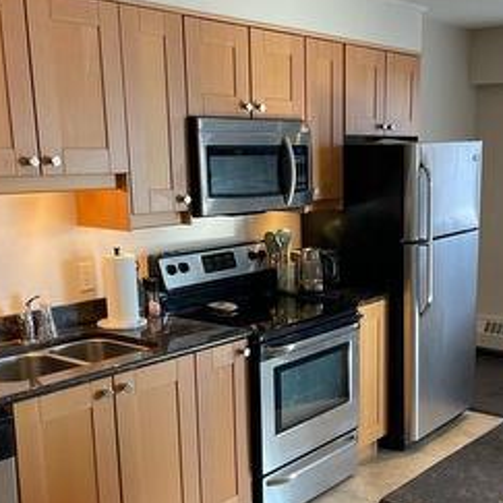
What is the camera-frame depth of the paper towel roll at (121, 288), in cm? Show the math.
Opposite edges: (119, 246), (119, 330)
Actual size parallel to the image plane: about 33.9 cm
Size in pixels = 330 - 246 = 84 px
Focal length: about 760 px
Depth = focal length * actual size / size in pixels = 760 * 33.9 / 84 = 306.7 cm
